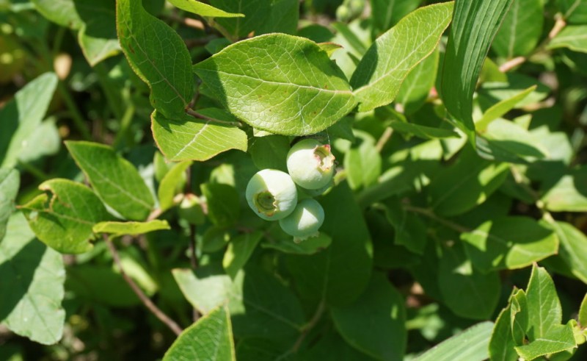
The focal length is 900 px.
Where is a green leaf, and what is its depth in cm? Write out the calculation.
Pixel: (279, 84)
Endpoints: (195, 65), (355, 103)
Apparent size = √((355 − 195)² + (103 − 65)²) = 164 px
Physical size ≈ 3.7 cm
Distance = focal length × physical size / apparent size = 900 × 3.7 / 164 = 20.3 cm
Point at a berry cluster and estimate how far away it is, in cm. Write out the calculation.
Pixel: (285, 191)
Endpoints: (275, 220), (322, 144)
Apparent size = √((322 − 275)² + (220 − 144)²) = 89 px
Physical size ≈ 2.0 cm
Distance = focal length × physical size / apparent size = 900 × 2.0 / 89 = 20.2 cm
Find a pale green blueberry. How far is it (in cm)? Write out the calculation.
Pixel: (271, 194)
Endpoints: (252, 176), (290, 212)
Apparent size = √((290 − 252)² + (212 − 176)²) = 52 px
Physical size ≈ 1.2 cm
Distance = focal length × physical size / apparent size = 900 × 1.2 / 52 = 20.8 cm
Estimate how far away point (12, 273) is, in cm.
27.3
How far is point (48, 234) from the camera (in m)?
0.25
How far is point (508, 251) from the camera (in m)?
0.28
